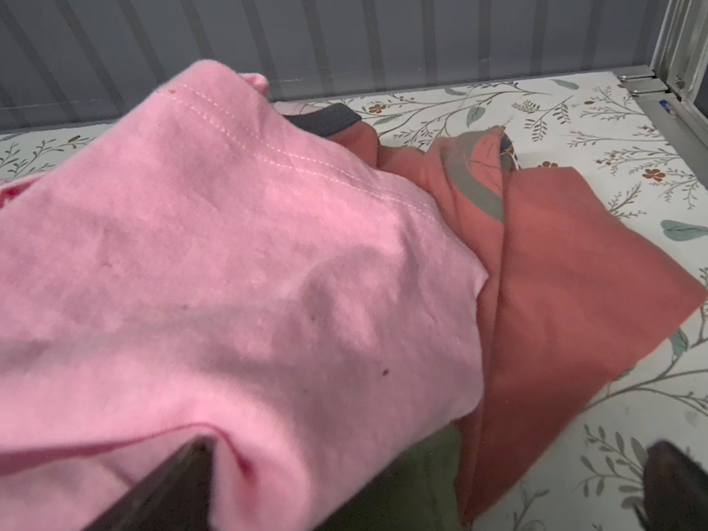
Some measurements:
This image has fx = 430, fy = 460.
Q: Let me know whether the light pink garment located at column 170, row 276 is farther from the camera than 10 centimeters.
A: Yes
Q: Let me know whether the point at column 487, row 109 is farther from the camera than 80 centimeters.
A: No
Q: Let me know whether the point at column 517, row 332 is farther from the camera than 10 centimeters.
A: Yes
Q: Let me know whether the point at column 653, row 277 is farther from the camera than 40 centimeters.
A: No
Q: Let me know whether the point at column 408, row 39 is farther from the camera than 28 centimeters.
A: Yes
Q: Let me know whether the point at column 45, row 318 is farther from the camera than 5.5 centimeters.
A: Yes
